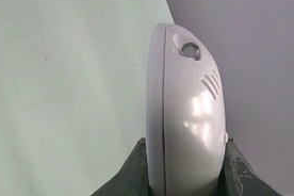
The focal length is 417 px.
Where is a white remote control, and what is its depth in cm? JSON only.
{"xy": [187, 119], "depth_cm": 9.7}
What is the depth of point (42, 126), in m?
0.400
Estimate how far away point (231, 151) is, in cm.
13.7
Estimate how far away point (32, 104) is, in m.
0.396
